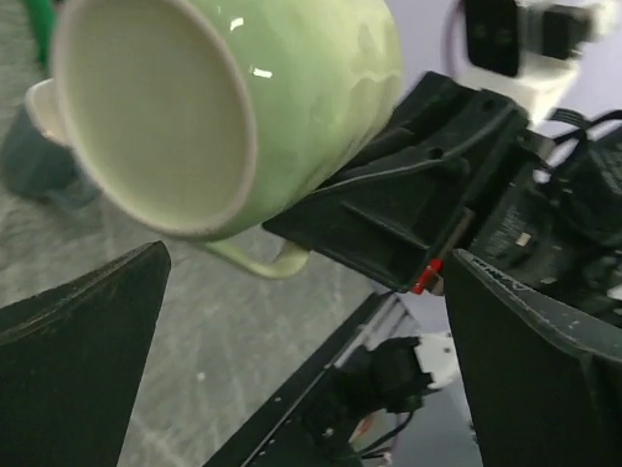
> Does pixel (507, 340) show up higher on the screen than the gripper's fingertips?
no
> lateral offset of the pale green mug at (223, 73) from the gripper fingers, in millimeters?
left: 17
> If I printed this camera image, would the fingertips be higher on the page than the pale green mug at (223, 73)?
no
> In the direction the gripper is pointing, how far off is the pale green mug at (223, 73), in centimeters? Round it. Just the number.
1
